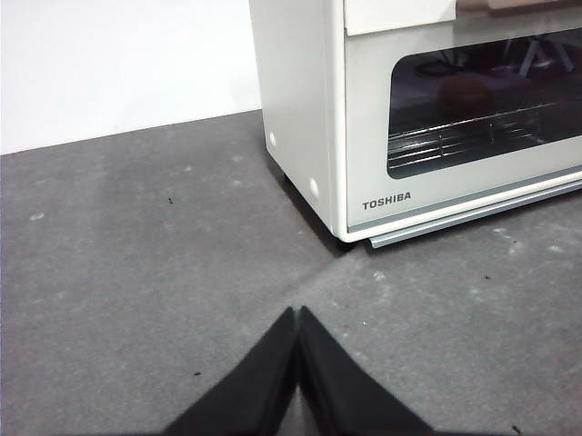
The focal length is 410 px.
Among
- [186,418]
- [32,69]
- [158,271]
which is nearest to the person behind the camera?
[186,418]

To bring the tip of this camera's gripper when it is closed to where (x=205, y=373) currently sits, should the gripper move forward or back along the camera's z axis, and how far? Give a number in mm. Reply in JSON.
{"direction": "forward", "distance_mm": 139}

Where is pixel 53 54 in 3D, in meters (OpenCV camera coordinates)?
(-0.355, -0.238, 0.600)

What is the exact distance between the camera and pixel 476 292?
0.30m

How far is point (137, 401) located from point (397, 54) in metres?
0.27

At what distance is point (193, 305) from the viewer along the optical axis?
12.50 inches

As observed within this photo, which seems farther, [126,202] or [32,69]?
[32,69]

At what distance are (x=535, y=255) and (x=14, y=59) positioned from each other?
0.70 meters

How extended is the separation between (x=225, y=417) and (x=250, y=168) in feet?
1.53

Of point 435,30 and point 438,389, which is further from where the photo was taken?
point 435,30

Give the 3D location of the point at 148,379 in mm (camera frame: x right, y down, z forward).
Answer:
(-94, 102, 262)

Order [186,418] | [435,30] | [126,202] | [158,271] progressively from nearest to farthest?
[186,418]
[435,30]
[158,271]
[126,202]

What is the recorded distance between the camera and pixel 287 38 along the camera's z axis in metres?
0.32

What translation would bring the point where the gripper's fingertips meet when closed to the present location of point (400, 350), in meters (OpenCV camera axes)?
(0.065, 0.055, 0.142)

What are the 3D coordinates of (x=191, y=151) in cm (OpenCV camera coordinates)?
(-15.4, -9.7, 59.6)

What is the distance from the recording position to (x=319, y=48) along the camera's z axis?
268 mm

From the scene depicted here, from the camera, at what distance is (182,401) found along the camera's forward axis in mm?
247

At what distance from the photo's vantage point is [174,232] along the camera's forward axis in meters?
0.41

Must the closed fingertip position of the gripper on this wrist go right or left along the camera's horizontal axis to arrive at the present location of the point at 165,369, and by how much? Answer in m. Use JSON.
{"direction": "left", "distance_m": 0.086}

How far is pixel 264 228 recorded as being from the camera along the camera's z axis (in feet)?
1.33

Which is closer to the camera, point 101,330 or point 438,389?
point 438,389

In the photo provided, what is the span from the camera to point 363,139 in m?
0.29

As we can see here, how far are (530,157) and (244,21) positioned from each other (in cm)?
49.3

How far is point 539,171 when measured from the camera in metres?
0.37

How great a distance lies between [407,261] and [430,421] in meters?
0.14

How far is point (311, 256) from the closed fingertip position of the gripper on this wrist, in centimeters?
23.5

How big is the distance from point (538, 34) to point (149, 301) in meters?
0.35
